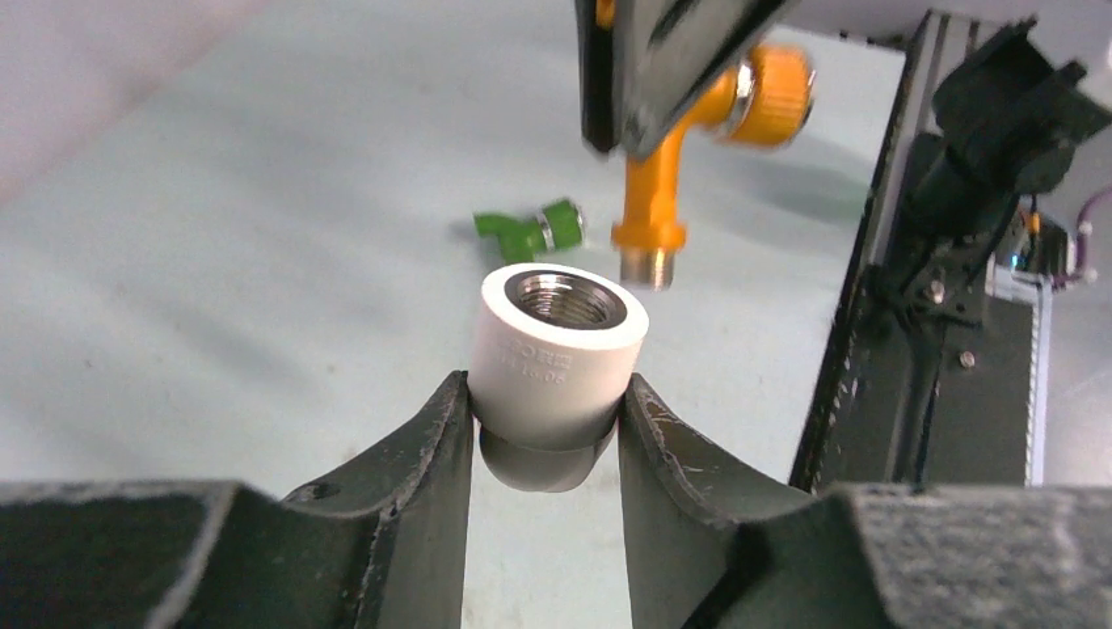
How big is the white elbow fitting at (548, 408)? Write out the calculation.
Actual span: about 5.3 cm
Edges: (535, 490), (571, 268)
Span in pixels = sqrt((571 - 535)^2 + (490 - 268)^2) = 225 px
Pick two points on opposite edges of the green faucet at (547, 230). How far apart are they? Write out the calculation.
Actual span: about 6.7 cm
Edges: (497, 239), (582, 224)
Span in pixels = sqrt((582 - 497)^2 + (239 - 224)^2) = 86 px
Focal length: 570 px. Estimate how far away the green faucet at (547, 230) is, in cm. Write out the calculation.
Depth = focal length * actual span / span in pixels = 570 * 6.7 / 86 = 44.4 cm
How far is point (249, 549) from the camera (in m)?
0.041
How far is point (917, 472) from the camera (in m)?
0.359
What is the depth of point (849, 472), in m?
0.361
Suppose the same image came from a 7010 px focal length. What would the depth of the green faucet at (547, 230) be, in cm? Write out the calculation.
Depth = focal length * actual span / span in pixels = 7010 * 6.7 / 86 = 546.1 cm
